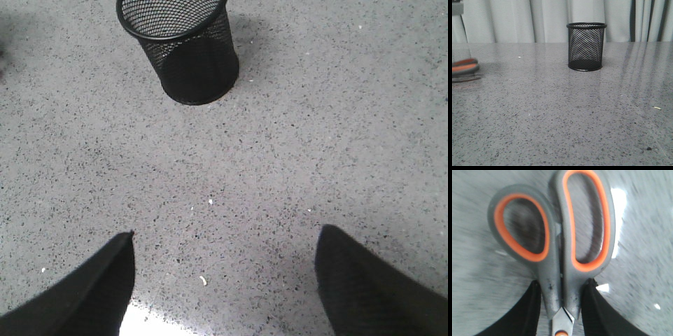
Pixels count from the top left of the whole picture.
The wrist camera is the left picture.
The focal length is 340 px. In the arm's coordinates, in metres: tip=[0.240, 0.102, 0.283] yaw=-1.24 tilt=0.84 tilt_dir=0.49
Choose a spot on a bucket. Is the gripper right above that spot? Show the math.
Bucket: at (183, 49)
Going straight down, the gripper lands at: (268, 296)
Offset right in the picture ≈ -0.042 m
Offset up in the picture ≈ 0.173 m
Picture right, in the arm's axes = (cos(yaw), sin(yaw)) = (cos(-1.24), sin(-1.24)) = (0.325, -0.946)
Picture up, in the arm's axes = (-sin(yaw), cos(yaw)) = (0.946, 0.325)
Move = offset right * picture right + offset up * picture up = -0.042 * (0.325, -0.946) + 0.173 * (0.946, 0.325) = (0.150, 0.096) m
Target = tip + move = (0.240, 0.102) + (0.150, 0.096) = (0.390, 0.198) m
Distance to move = sqrt(0.150^2 + 0.096^2) = 0.178 m
Lined up (within 0.02 m)? 0.178 >= 0.02, so no
